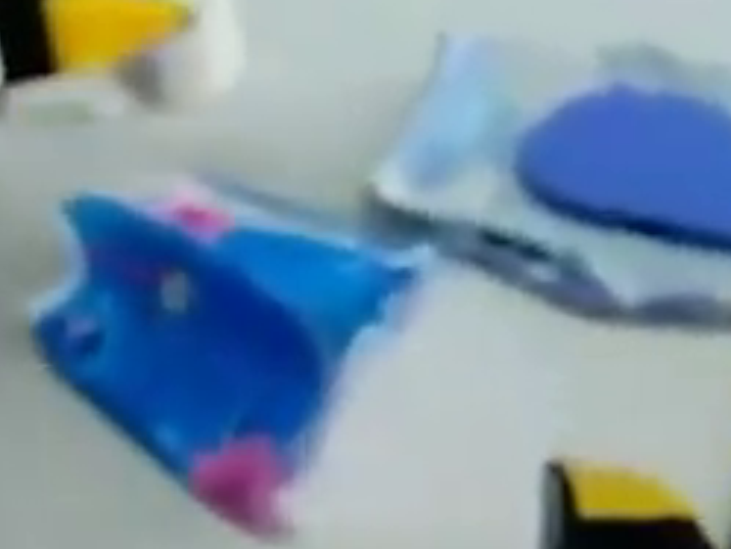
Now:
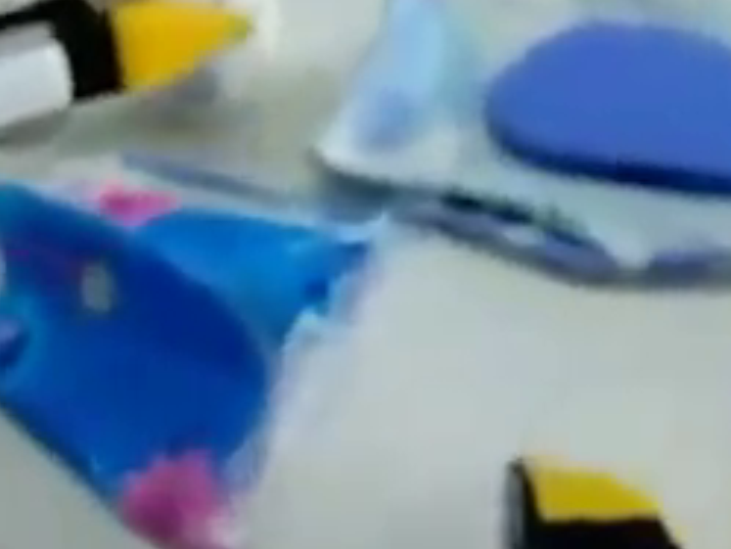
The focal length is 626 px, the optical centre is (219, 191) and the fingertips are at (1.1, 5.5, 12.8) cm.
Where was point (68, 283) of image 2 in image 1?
[149, 286]
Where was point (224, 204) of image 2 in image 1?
[284, 224]
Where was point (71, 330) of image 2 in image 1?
[148, 327]
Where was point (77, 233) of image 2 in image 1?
[161, 243]
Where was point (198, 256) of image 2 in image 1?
[270, 273]
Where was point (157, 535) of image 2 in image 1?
[225, 510]
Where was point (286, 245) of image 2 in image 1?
[338, 265]
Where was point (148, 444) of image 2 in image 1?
[217, 430]
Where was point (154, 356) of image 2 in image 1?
[222, 354]
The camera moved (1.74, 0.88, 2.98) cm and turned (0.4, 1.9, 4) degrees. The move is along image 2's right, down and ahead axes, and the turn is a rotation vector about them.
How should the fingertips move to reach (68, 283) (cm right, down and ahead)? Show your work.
Same point in image 1: (149, 286)
Lens distortion: small
Without the rotation = (149, 286) rotated by (-0.4, -1.9, -4) degrees = (135, 296)
Disparity in x = 135 − 68 = 67 px
Pixels from centre = 135 − 219 = -84 px
Depth = (focal length × move right − pixels from centre × move ahead) / disparity = (626 × 1.74 − (-84) × 2.98) / 67 = (1089.24 − (-250.32)) / 67 = 1339.56 / 67 = 20.0 cm
Right of the camera = (x − centre x) × depth / focal length = (68 − 219) × 20.0 / 626 = -4.8 cm
Down from the camera = (y − centre y) × depth / focal length = (283 − 191) × 20.0 / 626 = 2.9 cm
From the fingertips = (right, down, depth) − fingertips = (-4.8, 2.9, 20.0) − (1.1, 5.5, 12.8) = (-5.9, -2.6, 7.2) cm
Is that point where the fingertips would close? no
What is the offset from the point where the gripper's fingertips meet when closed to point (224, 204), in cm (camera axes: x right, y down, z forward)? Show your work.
Same point in image 1: (284, 224)
Lens distortion: small
Without the rotation = (284, 224) rotated by (-0.4, -1.9, -4) degrees = (265, 224)
Disparity in x = 265 − 224 = 41 px
Pixels from centre = 265 − 219 = 46 px
Depth = (focal length × move right − pixels from centre × move ahead) / disparity = (626 × 1.74 − 46 × 2.98) / 41 = (1089.24 − 137.08) / 41 = 952.16 / 41 = 23.2 cm
Right of the camera = (x − centre x) × depth / focal length = (224 − 219) × 23.2 / 626 = 0.2 cm
Down from the camera = (y − centre y) × depth / focal length = (204 − 191) × 23.2 / 626 = 0.5 cm
From the fingertips = (right, down, depth) − fingertips = (0.2, 0.5, 23.2) − (1.1, 5.5, 12.8) = (-0.9, -5.0, 10.4) cm
Is that point where the fingertips would close? no
